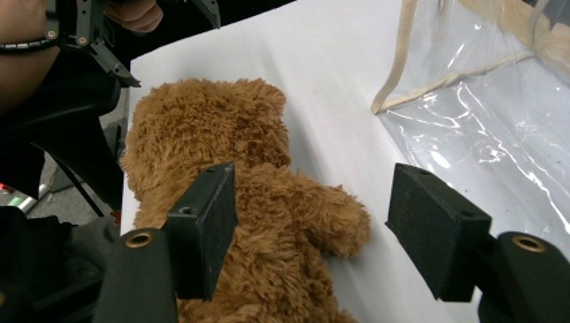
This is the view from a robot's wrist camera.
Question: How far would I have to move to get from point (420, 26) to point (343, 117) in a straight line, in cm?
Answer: 19.7

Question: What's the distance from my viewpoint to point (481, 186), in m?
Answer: 0.261

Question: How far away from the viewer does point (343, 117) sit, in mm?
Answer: 341

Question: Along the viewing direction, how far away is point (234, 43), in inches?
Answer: 18.6

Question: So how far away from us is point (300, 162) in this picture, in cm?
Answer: 31.8

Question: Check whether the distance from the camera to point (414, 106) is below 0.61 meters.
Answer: yep

